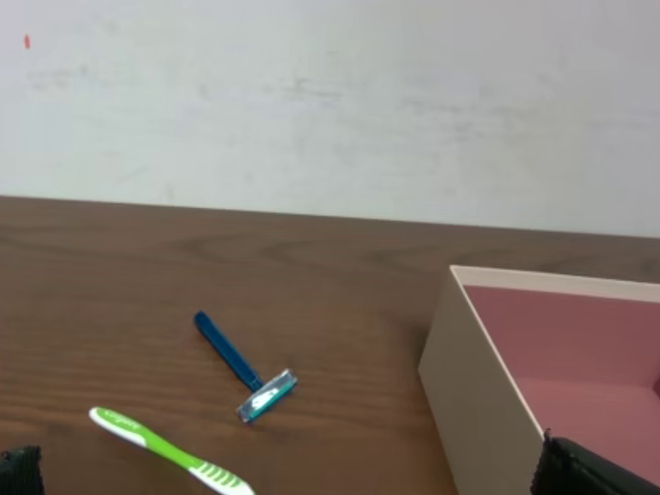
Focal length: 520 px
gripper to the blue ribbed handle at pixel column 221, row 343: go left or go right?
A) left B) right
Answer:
A
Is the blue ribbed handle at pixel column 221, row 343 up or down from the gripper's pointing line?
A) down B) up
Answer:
A
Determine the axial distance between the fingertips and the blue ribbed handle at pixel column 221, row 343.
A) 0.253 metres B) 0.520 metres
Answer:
A
